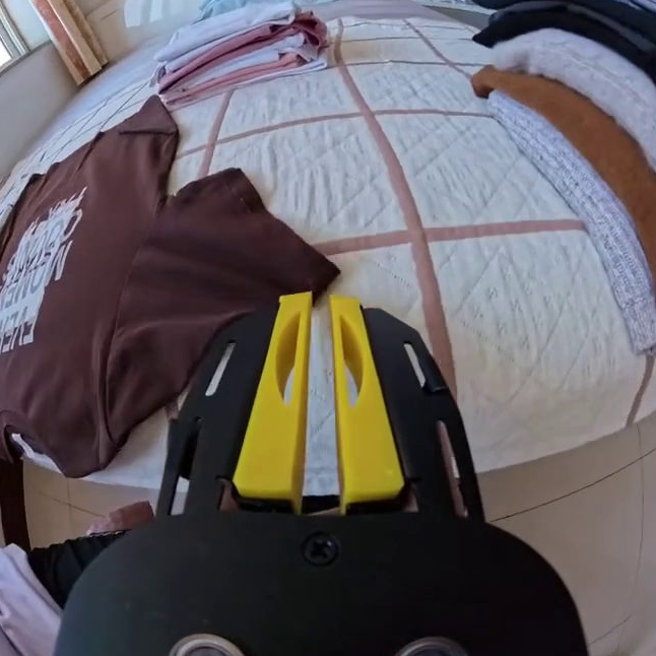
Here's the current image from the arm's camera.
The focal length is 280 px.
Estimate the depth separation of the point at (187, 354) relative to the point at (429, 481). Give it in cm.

around 13.1 cm

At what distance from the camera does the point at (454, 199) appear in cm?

around 20.5 cm

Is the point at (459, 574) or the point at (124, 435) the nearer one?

the point at (459, 574)

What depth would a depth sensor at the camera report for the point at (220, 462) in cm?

around 6.2 cm

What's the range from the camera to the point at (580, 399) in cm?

around 14.8 cm

